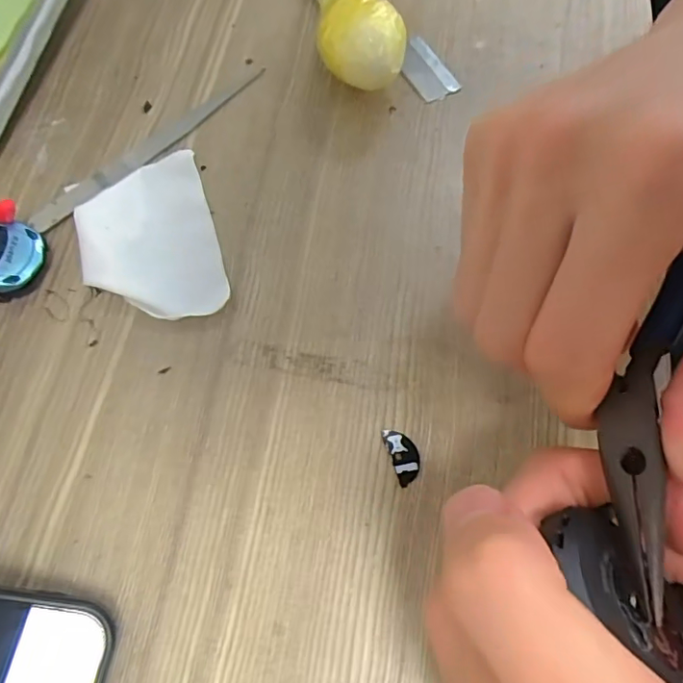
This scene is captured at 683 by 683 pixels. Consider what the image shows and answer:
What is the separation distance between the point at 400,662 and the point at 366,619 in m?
0.015

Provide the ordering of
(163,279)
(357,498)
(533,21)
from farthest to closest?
(533,21) → (163,279) → (357,498)

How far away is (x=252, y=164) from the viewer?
238 millimetres

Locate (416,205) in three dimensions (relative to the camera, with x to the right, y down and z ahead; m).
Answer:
(0.032, -0.058, 0.228)

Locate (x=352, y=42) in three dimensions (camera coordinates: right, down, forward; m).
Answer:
(0.005, -0.121, 0.216)

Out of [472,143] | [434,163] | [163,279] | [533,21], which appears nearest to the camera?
[472,143]

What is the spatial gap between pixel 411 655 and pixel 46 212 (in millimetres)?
220

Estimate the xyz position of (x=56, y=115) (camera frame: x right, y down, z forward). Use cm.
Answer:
(-13.4, -10.6, 25.0)

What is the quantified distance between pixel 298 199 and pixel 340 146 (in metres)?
0.033

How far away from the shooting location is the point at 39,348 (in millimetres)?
206

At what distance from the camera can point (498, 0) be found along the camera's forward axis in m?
0.271

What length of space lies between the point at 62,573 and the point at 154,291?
0.102 metres

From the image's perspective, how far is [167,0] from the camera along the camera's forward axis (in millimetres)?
277

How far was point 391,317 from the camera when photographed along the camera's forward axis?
0.207 metres

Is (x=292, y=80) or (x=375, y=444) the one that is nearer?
(x=375, y=444)

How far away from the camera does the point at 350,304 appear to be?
0.209 meters

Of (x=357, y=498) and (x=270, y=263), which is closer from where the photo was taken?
(x=357, y=498)

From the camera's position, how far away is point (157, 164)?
0.772ft

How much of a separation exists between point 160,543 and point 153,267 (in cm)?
10.3

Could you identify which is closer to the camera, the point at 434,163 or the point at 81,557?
the point at 81,557

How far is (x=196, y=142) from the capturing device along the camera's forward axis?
0.239 metres

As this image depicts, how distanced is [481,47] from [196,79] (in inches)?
5.51

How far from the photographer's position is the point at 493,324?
142 mm
